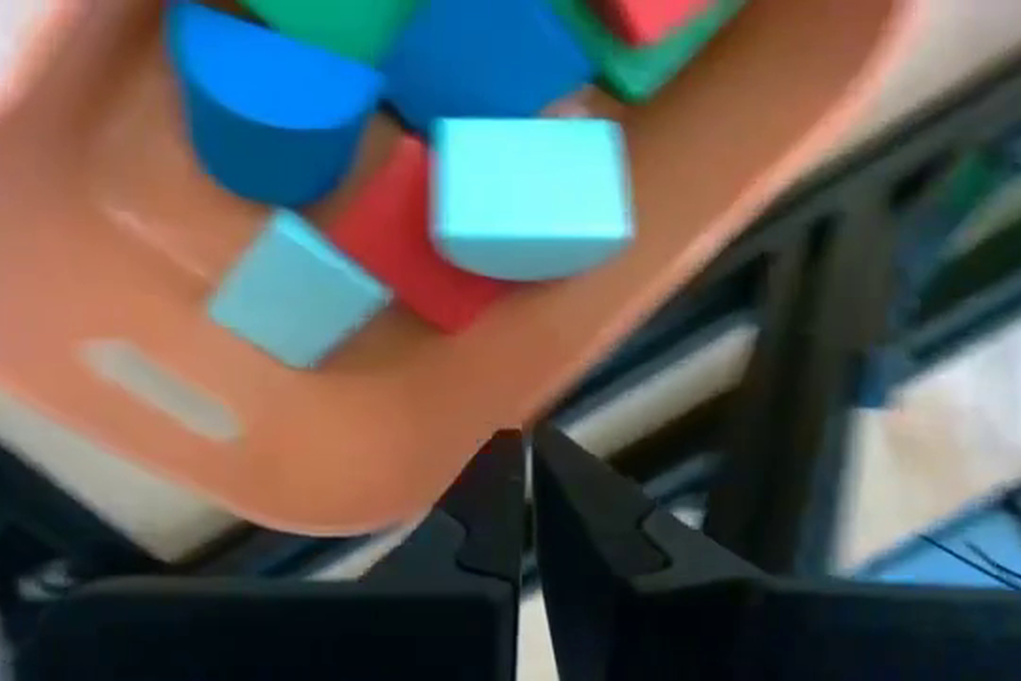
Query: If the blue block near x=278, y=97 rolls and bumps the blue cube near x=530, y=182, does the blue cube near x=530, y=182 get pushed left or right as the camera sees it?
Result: Right.
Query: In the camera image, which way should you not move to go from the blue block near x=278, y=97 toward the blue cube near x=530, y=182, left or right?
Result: Left.
